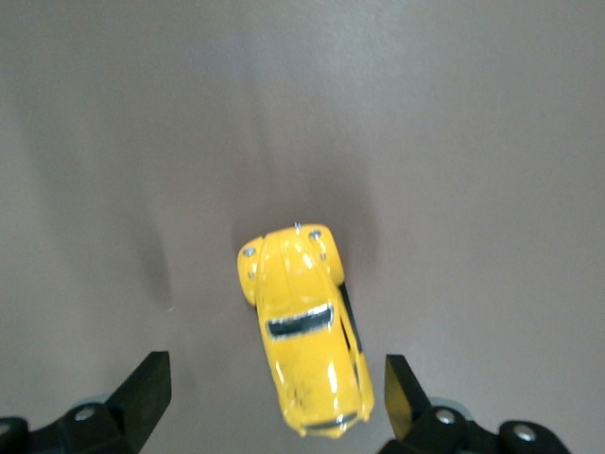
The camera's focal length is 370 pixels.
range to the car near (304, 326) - 6.1 inches
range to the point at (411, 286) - 7.3 inches
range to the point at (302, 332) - 6.1 inches
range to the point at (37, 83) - 6.8 inches
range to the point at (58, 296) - 7.3 inches
